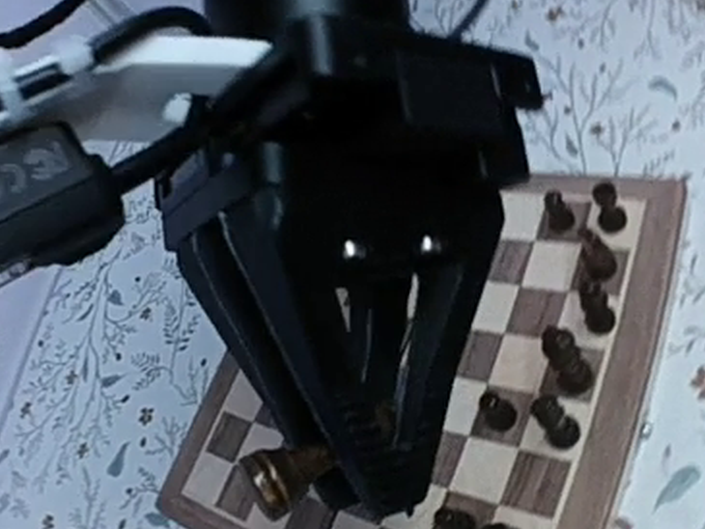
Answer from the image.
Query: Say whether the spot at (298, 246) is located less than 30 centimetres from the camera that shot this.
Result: Yes
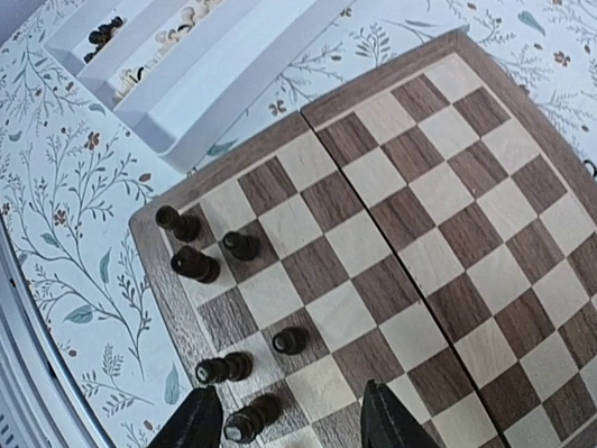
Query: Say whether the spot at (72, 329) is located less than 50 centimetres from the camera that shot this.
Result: Yes
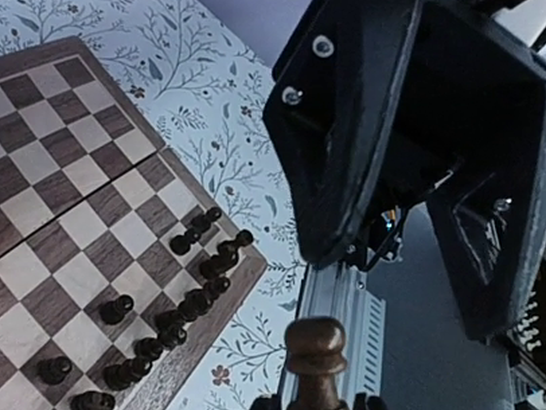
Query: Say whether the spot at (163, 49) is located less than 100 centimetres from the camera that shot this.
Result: Yes
